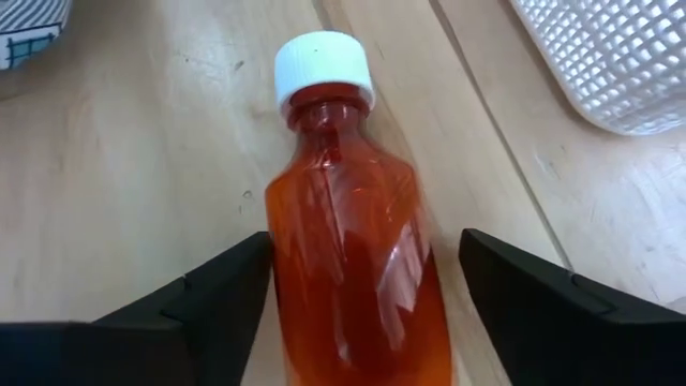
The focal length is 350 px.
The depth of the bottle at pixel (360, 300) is 0.083 m.
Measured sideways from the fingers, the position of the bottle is 0.006 m to the left.
